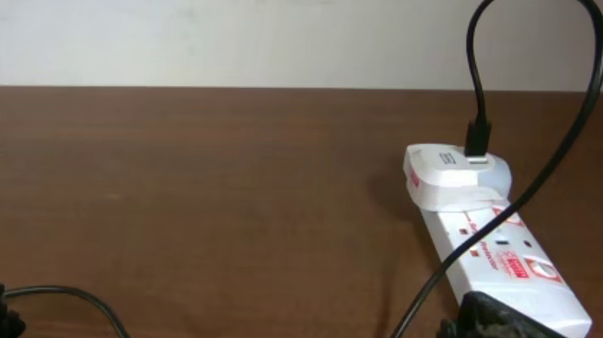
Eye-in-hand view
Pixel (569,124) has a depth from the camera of 57.0 centimeters.
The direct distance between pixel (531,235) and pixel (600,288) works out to 5.8 centimeters.
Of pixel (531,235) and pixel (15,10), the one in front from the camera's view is pixel (531,235).
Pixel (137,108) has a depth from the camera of 55.2 centimeters.
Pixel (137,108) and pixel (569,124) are 50.2 centimeters apart.
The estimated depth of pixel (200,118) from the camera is 53.8 centimeters.
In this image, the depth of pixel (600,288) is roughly 35.3 centimeters.
